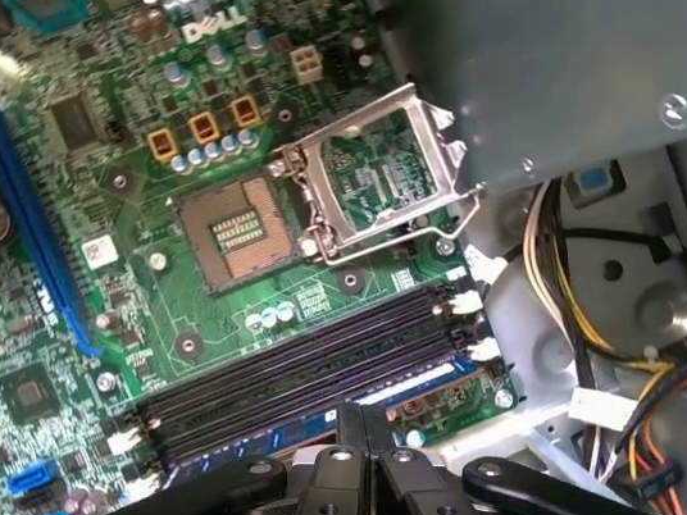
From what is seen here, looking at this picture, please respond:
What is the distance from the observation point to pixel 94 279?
0.21 m

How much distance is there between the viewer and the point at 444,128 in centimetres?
19.4

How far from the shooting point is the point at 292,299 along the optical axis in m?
0.22

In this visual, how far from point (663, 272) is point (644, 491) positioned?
9.9 cm

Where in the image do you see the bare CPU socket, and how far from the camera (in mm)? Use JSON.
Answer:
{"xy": [233, 232], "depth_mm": 215}

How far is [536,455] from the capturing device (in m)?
0.23

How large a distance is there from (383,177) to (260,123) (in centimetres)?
5.7

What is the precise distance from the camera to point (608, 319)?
0.24m

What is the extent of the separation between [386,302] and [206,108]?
111 mm

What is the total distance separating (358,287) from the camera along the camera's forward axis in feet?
0.72

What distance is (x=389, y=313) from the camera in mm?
215

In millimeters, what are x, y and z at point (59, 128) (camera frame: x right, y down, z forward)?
(-119, -54, 209)

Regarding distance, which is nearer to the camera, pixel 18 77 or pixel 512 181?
pixel 512 181

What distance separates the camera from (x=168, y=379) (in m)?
0.21

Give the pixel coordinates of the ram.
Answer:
(327,416)

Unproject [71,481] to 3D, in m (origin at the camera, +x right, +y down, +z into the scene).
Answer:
(-0.120, 0.098, 0.212)

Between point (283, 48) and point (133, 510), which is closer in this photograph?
point (133, 510)

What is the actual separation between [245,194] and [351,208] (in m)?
0.04

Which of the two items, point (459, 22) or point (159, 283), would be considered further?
point (159, 283)
